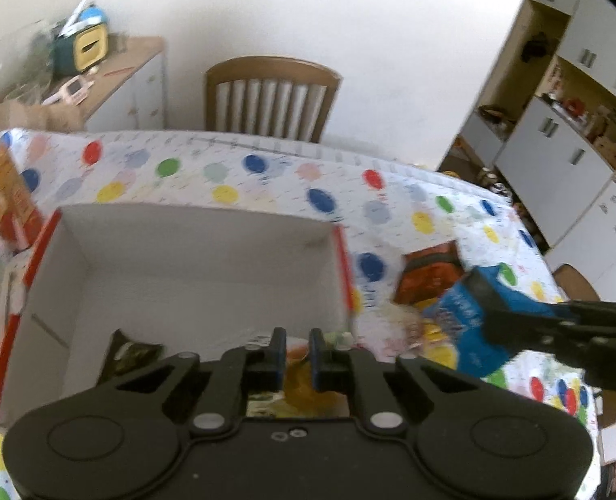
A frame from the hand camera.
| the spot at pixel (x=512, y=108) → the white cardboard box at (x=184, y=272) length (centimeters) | 318 |
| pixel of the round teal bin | round teal bin not visible |
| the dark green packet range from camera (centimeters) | 21 |
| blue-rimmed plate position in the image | can't see any blue-rimmed plate |
